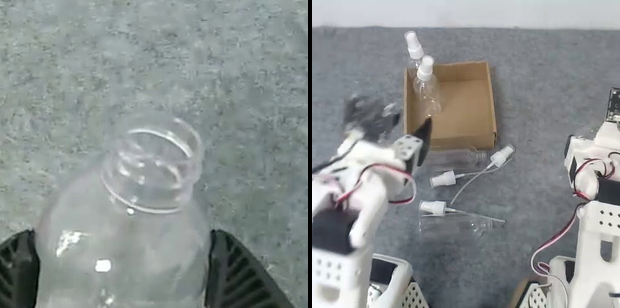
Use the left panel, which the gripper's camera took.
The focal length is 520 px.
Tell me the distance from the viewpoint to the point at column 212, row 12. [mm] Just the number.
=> 292
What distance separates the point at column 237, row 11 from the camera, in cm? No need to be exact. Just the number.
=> 29
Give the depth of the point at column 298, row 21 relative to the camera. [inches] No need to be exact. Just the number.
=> 11
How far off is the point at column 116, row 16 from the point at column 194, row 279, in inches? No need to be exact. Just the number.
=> 8
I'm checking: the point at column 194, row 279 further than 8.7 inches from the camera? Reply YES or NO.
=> NO
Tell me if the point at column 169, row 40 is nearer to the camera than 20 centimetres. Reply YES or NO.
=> NO
